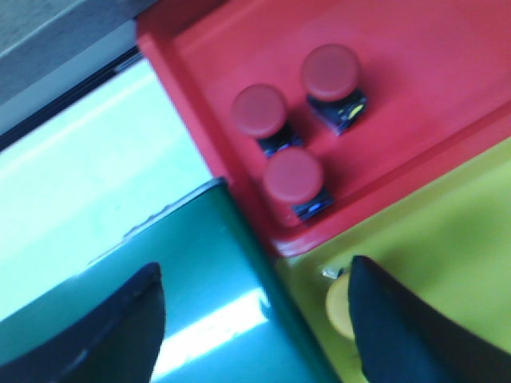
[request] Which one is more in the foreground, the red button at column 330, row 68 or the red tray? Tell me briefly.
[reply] That would be the red button.
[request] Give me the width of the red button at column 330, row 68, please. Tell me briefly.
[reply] 3.6 centimeters, roughly.
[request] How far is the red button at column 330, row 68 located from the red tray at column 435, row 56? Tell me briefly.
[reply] The distance is about 11.6 centimeters.
